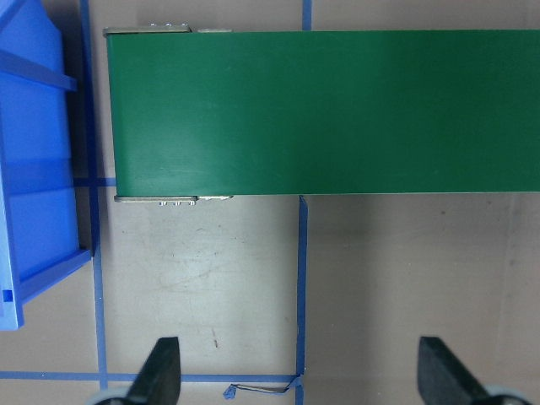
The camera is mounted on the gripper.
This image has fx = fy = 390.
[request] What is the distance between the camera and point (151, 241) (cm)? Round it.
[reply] Approximately 45cm
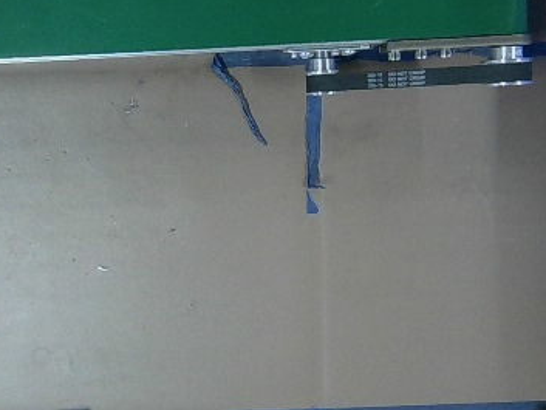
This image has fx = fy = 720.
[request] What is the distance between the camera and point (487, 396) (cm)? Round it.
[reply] Approximately 50cm
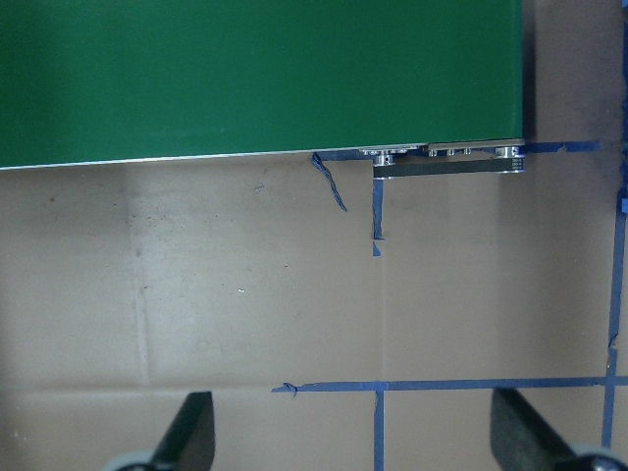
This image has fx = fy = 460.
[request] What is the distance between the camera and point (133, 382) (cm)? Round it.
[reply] Approximately 49cm
